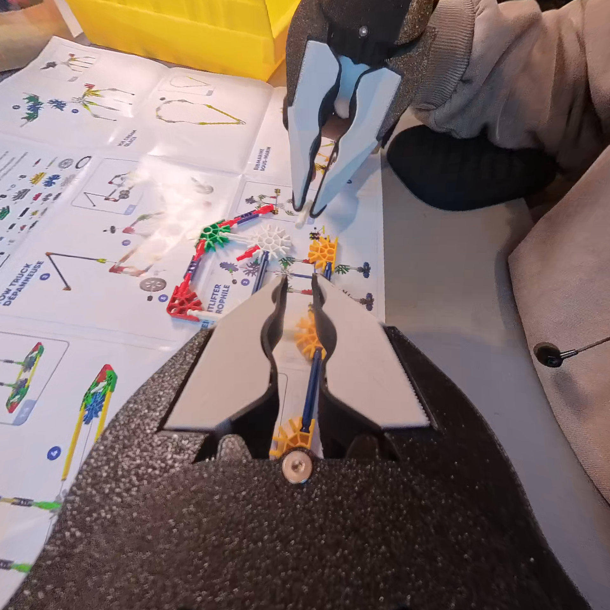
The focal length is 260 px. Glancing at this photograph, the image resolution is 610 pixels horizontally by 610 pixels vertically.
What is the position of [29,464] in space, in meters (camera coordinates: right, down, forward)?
(-0.151, 0.088, 0.140)

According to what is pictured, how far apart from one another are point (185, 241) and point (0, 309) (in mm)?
131

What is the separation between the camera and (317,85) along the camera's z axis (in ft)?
0.550

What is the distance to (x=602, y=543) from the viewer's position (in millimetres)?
145

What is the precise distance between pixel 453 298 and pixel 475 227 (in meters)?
0.093

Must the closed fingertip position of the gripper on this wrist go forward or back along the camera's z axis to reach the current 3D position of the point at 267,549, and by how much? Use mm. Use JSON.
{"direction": "back", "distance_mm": 111}

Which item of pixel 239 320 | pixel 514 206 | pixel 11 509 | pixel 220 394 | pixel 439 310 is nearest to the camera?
pixel 220 394

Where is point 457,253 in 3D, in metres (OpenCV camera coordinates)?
(0.142, -0.048, 0.238)

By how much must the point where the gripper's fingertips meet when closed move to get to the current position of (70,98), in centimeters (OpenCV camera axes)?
(-26.9, -22.2, 14.1)

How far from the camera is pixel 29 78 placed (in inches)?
11.75

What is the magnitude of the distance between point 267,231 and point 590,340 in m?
0.247

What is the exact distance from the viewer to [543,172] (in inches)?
10.80

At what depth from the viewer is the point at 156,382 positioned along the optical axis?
0.075m

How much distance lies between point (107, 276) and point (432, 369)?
0.229 m

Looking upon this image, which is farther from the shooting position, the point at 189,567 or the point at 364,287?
the point at 364,287

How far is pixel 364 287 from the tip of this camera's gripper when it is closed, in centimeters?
7.9

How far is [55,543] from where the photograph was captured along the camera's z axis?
45 millimetres

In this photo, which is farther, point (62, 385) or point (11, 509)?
point (62, 385)

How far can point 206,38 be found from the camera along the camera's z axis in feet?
1.050

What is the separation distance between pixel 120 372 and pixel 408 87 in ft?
0.866

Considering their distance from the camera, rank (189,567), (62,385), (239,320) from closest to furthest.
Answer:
(189,567), (239,320), (62,385)

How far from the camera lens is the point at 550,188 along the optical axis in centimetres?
29.0

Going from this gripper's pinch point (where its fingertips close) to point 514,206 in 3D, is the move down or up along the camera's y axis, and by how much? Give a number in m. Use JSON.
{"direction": "up", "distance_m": 0.091}

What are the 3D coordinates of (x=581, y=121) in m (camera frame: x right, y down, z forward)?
(0.274, -0.182, 0.254)

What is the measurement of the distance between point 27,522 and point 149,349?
98mm

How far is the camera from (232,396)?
7.1 centimetres

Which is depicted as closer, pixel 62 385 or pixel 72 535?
pixel 72 535
